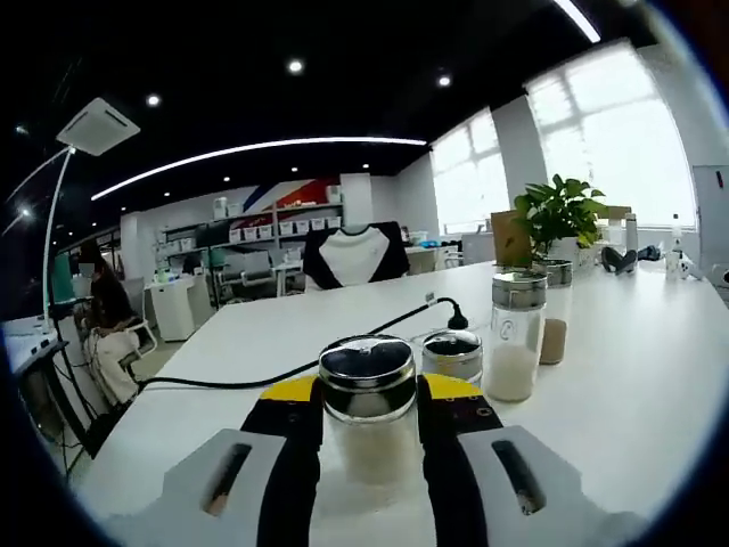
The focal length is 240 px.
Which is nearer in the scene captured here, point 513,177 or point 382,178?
point 513,177

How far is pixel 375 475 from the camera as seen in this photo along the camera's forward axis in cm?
9.2

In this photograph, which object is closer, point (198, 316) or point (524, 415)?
point (524, 415)

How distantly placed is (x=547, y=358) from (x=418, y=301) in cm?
33.9

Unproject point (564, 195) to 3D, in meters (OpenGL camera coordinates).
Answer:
(0.704, 0.275, -0.636)

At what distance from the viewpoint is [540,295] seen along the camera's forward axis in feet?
0.488

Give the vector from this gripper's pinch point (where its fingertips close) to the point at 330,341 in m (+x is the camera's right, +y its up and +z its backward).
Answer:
(-0.059, -0.055, -0.222)

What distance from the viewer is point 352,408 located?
0.299 ft

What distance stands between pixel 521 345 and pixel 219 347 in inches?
15.60

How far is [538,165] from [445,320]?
2.741 metres

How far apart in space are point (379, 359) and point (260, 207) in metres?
5.146

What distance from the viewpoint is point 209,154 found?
3.315 meters

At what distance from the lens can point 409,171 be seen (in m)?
5.166

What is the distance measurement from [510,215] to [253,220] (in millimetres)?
4561

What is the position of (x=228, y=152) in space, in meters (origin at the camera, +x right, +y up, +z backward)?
(-2.689, 2.218, -3.498)

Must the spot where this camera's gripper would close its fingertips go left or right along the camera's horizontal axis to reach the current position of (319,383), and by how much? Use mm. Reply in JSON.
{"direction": "left", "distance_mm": 22}

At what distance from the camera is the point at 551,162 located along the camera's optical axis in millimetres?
1869

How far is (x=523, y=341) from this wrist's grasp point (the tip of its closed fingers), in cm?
13.1

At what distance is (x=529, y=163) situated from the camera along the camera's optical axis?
2.181 m

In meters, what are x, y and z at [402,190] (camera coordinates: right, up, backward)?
(0.741, 1.937, -5.572)

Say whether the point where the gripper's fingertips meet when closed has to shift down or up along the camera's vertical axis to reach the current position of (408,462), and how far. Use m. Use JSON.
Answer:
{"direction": "down", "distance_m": 0.051}

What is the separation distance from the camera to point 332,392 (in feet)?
0.311

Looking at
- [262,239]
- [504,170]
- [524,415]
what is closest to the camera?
[524,415]

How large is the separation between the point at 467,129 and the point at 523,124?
3.965 ft

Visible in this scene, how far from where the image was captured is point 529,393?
6.30 inches

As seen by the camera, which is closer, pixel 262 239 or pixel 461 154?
pixel 461 154

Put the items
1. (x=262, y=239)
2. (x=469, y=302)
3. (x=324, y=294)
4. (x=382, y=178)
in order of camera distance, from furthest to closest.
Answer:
(x=382, y=178) → (x=262, y=239) → (x=324, y=294) → (x=469, y=302)
